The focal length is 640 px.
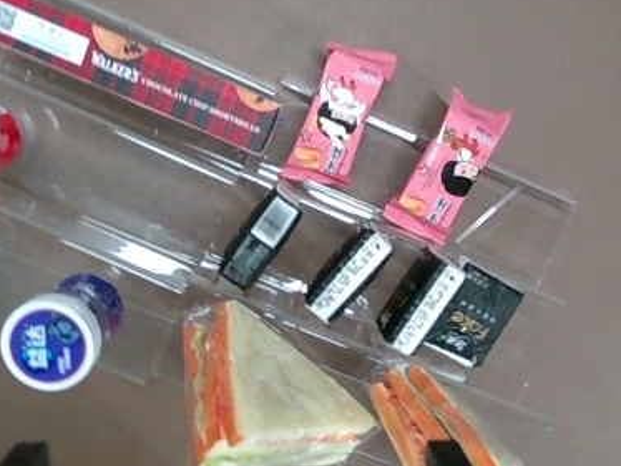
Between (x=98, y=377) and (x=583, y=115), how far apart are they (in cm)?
51.8

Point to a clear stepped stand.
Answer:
(161, 252)

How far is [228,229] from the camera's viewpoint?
58.0 centimetres

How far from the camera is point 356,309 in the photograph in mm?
567

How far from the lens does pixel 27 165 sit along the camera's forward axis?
0.56 metres

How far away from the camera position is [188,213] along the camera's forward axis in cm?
57.6

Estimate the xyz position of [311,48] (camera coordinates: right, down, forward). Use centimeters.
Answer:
(0.0, -16.5, 57.4)

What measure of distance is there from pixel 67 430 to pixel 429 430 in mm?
379

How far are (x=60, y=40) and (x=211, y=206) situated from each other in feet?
0.63

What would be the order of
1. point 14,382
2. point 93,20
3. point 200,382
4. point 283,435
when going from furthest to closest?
point 14,382 > point 93,20 > point 200,382 > point 283,435

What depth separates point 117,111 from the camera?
55.7 cm

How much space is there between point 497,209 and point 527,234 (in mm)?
38

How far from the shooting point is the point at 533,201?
1.988 feet

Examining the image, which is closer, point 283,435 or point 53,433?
point 283,435

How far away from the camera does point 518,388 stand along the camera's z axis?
2.076 ft

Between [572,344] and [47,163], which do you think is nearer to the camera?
[47,163]

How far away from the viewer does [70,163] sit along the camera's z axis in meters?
0.56

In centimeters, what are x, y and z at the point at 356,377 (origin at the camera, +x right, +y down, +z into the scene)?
(3.8, 12.4, 55.0)

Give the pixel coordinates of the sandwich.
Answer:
(457, 436)
